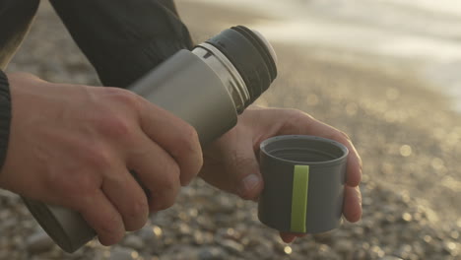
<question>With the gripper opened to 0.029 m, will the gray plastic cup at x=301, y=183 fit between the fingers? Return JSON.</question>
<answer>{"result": false}</answer>
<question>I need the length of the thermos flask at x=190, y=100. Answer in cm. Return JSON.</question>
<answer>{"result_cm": 21.2}</answer>
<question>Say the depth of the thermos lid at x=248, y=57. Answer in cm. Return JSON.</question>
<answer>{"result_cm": 65.3}</answer>
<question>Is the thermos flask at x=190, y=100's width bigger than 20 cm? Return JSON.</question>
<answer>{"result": false}</answer>
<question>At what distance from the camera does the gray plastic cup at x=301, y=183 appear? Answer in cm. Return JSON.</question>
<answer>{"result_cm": 68.3}</answer>
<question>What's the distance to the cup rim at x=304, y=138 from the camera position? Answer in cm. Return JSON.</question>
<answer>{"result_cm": 71.9}</answer>
